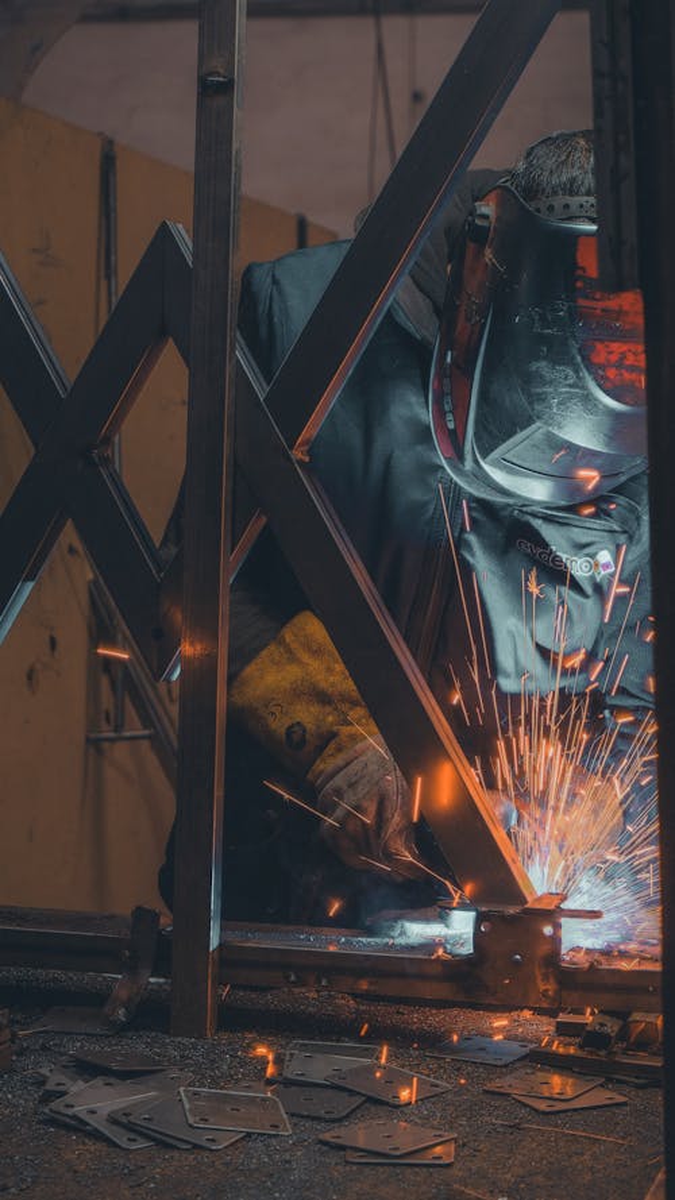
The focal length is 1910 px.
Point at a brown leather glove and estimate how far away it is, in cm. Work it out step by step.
Position in the image: (330, 744)
Edges: (270, 644), (402, 876)
Size in the image = √((402 - 270)² + (876 - 644)²) = 267 px
True size ≈ 28.6 cm
Distance from the camera = focal length × true size / size in the image = 1910 × 28.6 / 267 = 204.6 cm
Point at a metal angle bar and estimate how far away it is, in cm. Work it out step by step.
Position in the image: (378, 658)
Edges: (240, 366), (508, 901)
Size in the image = √((508 - 240)² + (901 - 366)²) = 598 px
True size ≈ 52.8 cm
Distance from the camera = focal length × true size / size in the image = 1910 × 52.8 / 598 = 168.6 cm
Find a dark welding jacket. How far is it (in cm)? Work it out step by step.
Position in the image: (483, 532)
Edges: (277, 261), (613, 706)
Size in the image = √((613 - 277)² + (706 - 261)²) = 558 px
True size ≈ 64.8 cm
Distance from the camera = focal length × true size / size in the image = 1910 × 64.8 / 558 = 221.8 cm
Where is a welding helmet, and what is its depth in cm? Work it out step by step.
Position in the image: (536, 359)
Edges: (512, 189), (550, 502)
Size in the image = √((550 - 512)² + (502 - 189)²) = 315 px
True size ≈ 30.2 cm
Distance from the camera = focal length × true size / size in the image = 1910 × 30.2 / 315 = 183.1 cm
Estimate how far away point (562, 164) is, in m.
1.877
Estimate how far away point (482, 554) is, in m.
2.169
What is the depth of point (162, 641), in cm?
173.9
